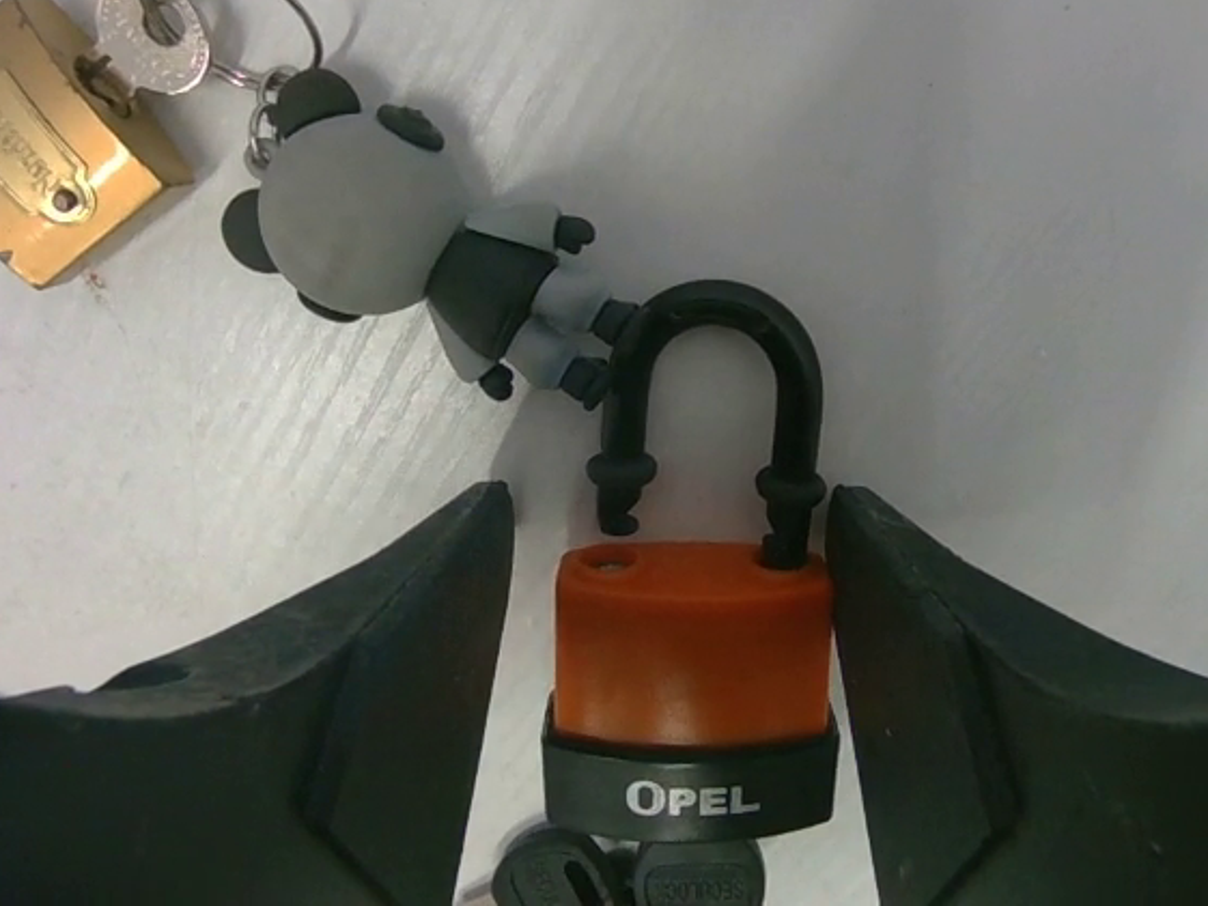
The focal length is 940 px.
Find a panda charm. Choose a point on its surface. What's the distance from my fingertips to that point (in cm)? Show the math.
Where the fingertips would meet: at (665, 503), depth ≈ 14.9 cm
Panda charm: at (358, 222), depth ≈ 12.3 cm
Ahead = object depth - fingertip depth = 12.3 - 14.9 = -2.6 cm
Right of the fingertips ≈ -4.0 cm
Down from the fingertips ≈ -4.0 cm
Distance = sqrt(ahead^2 + right^2 + down^2) = sqrt((-2.6)^2 + (-4.0)^2 + (-4.0)^2) = 6.2 cm
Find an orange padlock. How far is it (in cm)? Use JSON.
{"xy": [687, 722], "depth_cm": 13.1}
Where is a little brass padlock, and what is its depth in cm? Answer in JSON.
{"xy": [35, 143], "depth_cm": 12.0}
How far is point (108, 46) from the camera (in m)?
0.122
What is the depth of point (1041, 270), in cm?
13.8
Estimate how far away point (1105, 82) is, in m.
0.130
